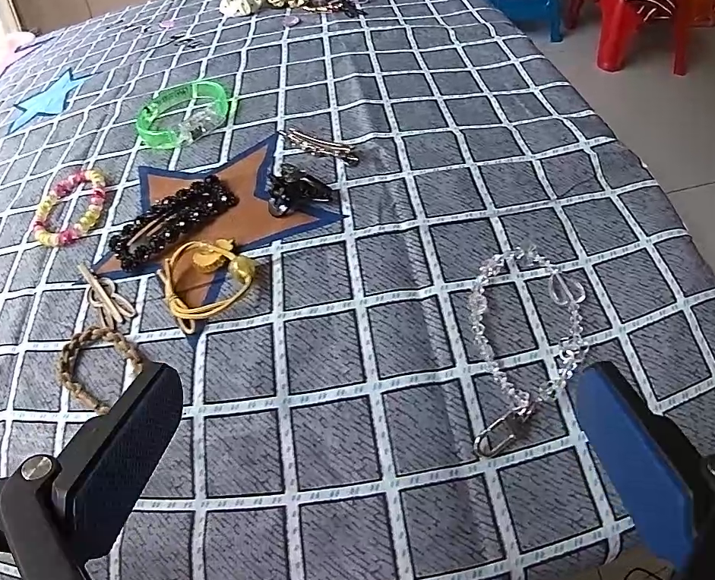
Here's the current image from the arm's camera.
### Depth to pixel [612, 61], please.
124.9 centimeters

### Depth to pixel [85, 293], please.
24.1 centimeters

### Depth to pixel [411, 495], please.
16.6 centimeters

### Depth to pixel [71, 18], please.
117.9 centimeters

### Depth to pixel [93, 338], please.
21.8 centimeters

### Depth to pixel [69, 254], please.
25.9 centimeters

